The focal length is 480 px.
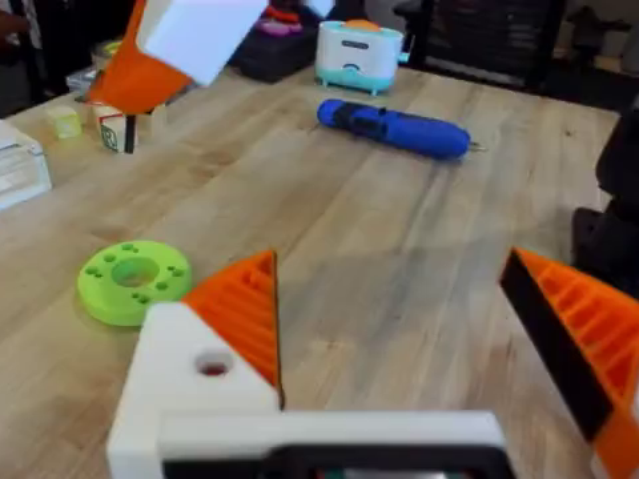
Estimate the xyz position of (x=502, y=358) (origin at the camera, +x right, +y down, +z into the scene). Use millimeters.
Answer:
(139, 91, 383)

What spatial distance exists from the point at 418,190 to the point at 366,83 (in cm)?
30.1

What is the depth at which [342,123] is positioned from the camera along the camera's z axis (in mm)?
670

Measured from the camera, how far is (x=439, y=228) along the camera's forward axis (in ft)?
1.701

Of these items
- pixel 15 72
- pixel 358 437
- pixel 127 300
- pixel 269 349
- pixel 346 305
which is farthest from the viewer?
pixel 15 72

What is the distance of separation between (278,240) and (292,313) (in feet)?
0.323

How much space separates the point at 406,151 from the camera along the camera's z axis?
0.657 m

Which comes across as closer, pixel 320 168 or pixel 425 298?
pixel 425 298

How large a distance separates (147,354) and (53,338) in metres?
0.268

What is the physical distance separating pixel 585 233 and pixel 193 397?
49.5 centimetres

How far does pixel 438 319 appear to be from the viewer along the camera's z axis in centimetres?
40.8

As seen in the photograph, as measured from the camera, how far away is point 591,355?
11.2 centimetres

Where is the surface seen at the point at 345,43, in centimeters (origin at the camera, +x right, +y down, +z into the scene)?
(4.0, -30.9, 77.2)

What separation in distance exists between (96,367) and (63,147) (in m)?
0.353

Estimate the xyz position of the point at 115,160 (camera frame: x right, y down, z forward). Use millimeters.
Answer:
(-242, -94, 557)

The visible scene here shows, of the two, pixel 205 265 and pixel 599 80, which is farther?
pixel 599 80

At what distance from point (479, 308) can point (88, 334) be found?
12.55 inches

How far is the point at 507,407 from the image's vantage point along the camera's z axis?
0.347m

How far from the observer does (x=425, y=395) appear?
34.6cm

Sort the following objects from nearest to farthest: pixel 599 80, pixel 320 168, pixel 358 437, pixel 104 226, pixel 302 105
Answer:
pixel 358 437
pixel 104 226
pixel 320 168
pixel 302 105
pixel 599 80

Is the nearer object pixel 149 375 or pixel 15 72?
pixel 149 375

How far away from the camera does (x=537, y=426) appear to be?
1.110 ft

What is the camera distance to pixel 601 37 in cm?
184.3
